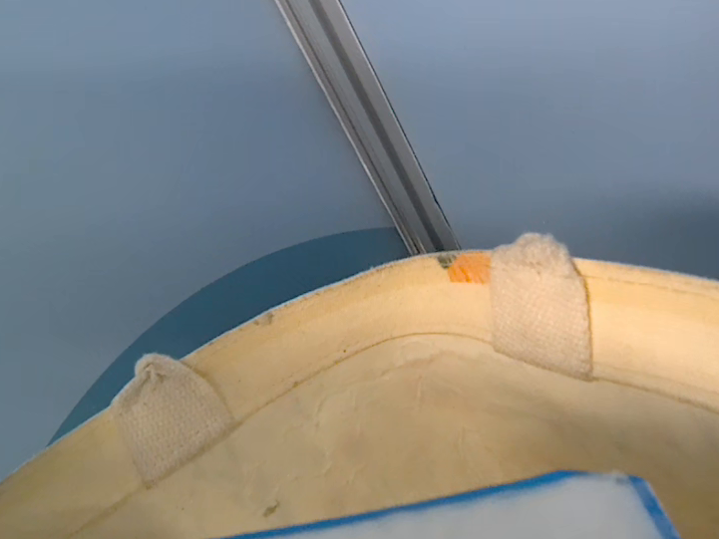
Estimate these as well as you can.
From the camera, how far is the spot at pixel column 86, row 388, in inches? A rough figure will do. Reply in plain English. Along the camera's viewing axis, the spot at pixel column 86, row 388 is 20in out.
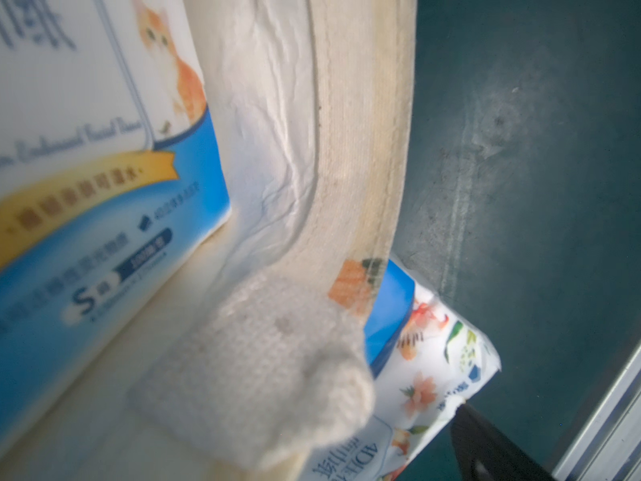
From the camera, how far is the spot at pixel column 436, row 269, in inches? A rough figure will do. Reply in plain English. Along the camera's viewing axis, the spot at pixel column 436, row 269 is 6in out.
